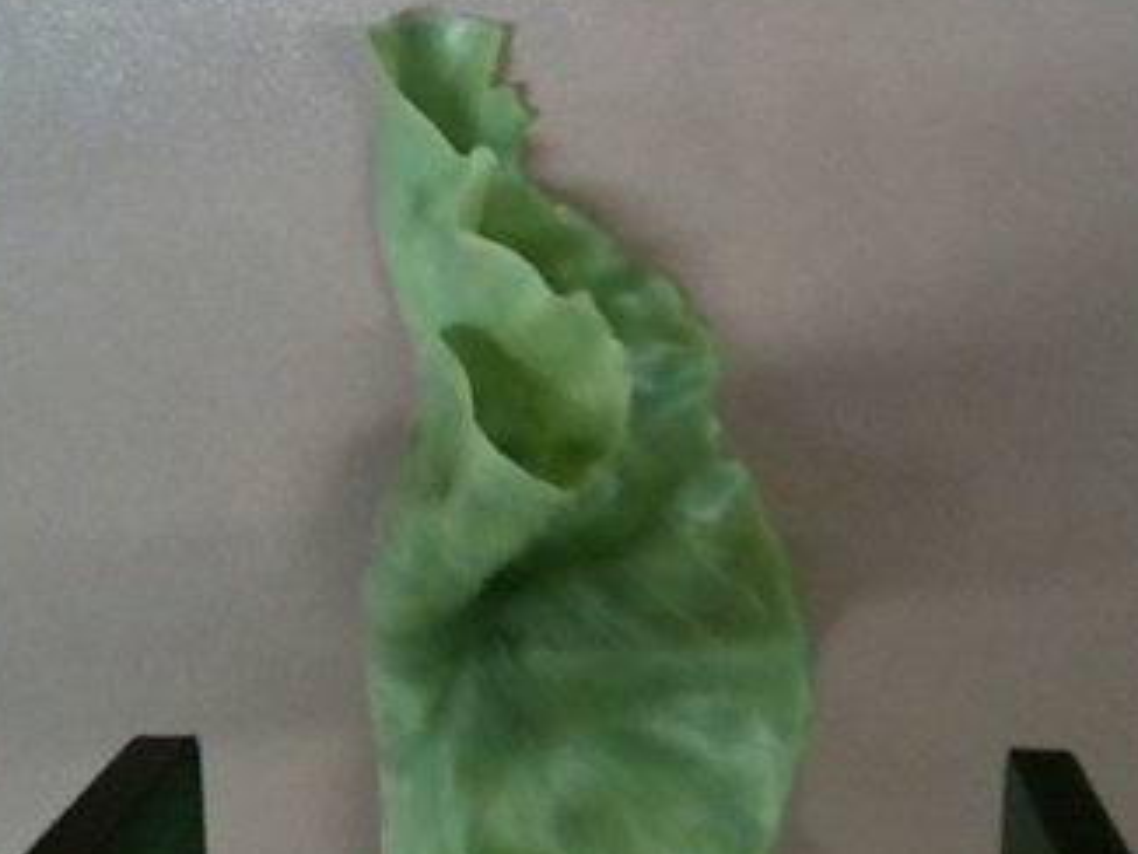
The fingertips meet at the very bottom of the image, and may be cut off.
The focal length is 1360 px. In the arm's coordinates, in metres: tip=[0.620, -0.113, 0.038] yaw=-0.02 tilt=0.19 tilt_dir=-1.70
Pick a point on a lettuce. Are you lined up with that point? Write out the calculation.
Lettuce: at (558, 673)
Where the gripper would land: (623, 665)
Offset right in the image ≈ -0.010 m
Offset up in the image ≈ -0.002 m
Image right, in the arm's axes = (cos(yaw), sin(yaw)) = (cos(-0.02), sin(-0.02)) = (1.000, -0.020)
Image up, in the arm's axes = (-sin(yaw), cos(yaw)) = (0.020, 1.000)
Move = offset right × image right + offset up × image up = -0.010 × (1.000, -0.020) + (-0.002) × (0.020, 1.000) = (-0.010, -0.002) m
Target = tip + move = (0.620, -0.113) + (-0.010, -0.002) = (0.610, -0.115) m
Length of the move = √((-0.010)² + (-0.002)²) = 0.010 m
Lined up (within 0.02 m)? 0.010 < 0.02, so yes
